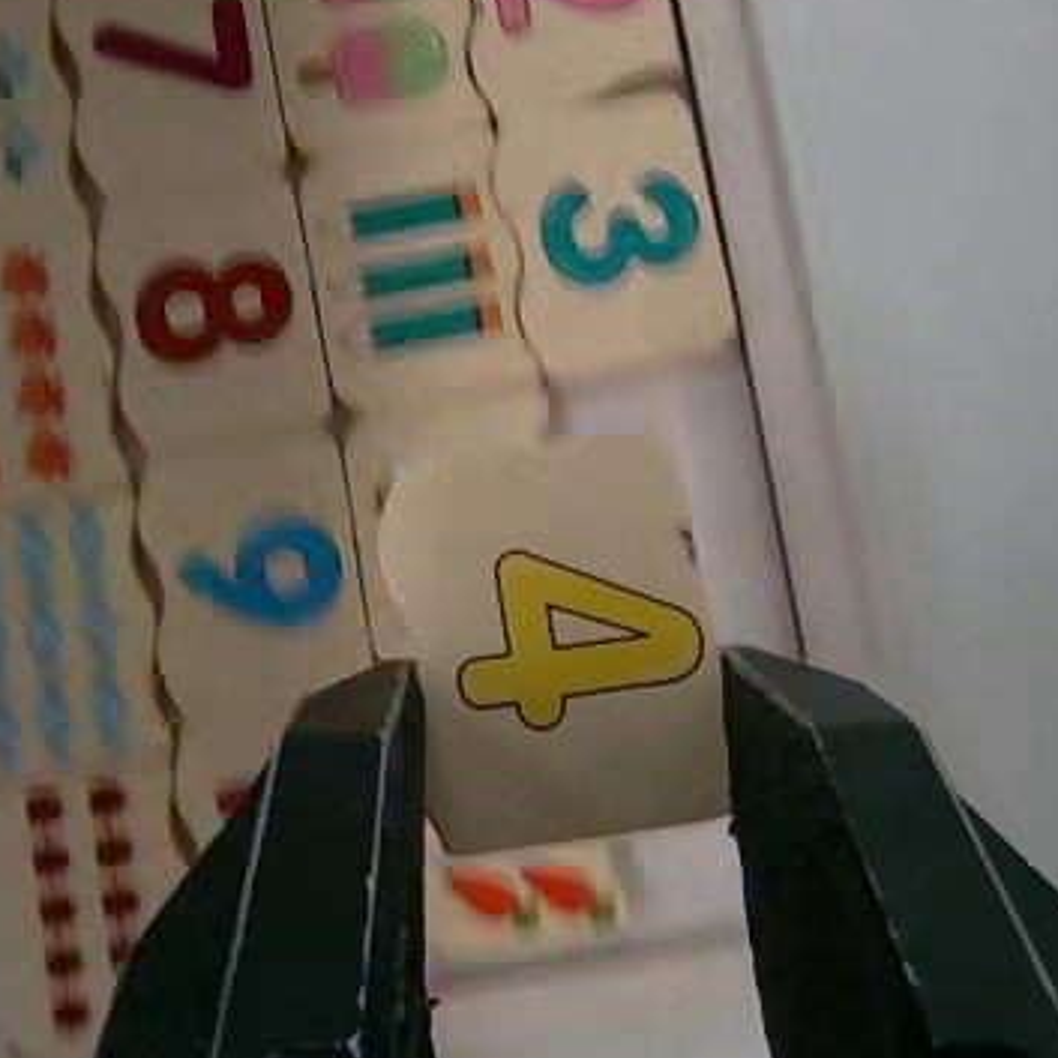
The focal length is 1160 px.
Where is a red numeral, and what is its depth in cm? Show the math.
Location: (250, 319)
Endpoints: (135, 315), (291, 307)
Size in pixels = sqrt((291 - 135)^2 + (315 - 307)^2) = 156 px
Physical size: about 2.1 cm
Depth = focal length * physical size / size in pixels = 1160 * 2.1 / 156 = 15.6 cm
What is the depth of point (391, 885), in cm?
7.0
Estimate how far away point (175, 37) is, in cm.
15.8
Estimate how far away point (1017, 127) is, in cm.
15.8
